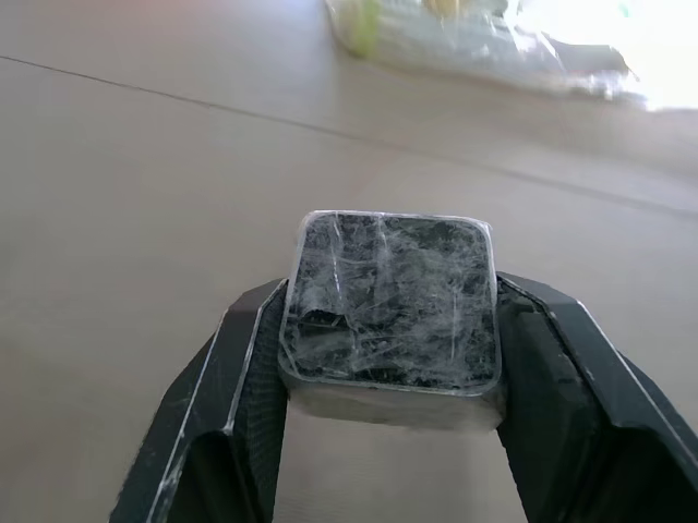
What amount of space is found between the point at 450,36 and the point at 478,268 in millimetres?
219

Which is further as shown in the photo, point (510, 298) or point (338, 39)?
point (338, 39)

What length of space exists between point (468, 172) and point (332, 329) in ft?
0.473

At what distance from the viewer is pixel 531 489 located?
6.6 centimetres

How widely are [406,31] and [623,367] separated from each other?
0.240m

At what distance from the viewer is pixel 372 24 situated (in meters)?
0.247

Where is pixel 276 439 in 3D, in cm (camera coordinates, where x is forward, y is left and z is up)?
(7.5, 1.2, -3.1)

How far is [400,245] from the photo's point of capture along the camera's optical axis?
9.1 centimetres

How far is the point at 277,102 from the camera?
21.5 cm

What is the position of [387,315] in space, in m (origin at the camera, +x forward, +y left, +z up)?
(0.082, -0.008, -0.011)

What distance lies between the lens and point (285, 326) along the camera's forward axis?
0.083 m

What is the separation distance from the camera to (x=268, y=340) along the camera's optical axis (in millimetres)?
77

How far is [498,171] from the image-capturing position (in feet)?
0.675

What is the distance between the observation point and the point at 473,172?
0.661ft

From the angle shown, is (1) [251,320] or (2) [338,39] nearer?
(1) [251,320]

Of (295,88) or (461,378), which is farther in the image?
(295,88)

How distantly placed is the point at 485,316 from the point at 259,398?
44mm

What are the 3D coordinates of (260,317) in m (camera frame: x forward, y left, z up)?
(0.076, 0.015, -0.010)

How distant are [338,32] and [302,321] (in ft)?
0.785

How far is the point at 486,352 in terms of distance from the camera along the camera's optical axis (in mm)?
77

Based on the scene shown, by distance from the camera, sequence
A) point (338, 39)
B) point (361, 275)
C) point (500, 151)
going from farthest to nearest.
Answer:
point (338, 39) → point (500, 151) → point (361, 275)

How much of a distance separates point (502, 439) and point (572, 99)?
0.833 ft

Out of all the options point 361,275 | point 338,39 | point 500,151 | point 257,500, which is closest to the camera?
point 257,500
